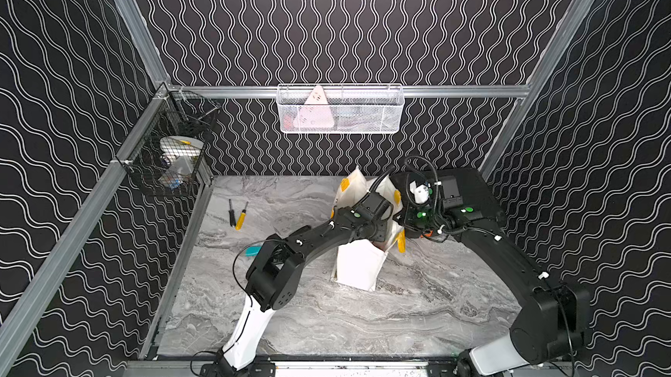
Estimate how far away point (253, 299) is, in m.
0.580
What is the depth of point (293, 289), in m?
0.570
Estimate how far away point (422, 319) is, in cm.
86.3
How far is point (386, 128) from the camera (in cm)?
93.0
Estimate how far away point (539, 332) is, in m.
0.434
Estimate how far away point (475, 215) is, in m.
0.597
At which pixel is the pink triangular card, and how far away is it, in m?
(314, 113), 0.881 m
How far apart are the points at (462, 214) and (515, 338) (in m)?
0.243
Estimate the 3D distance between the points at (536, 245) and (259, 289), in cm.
88.4
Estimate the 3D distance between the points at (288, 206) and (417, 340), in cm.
64.8
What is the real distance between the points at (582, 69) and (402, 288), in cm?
78.8
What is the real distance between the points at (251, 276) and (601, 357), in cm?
85.7
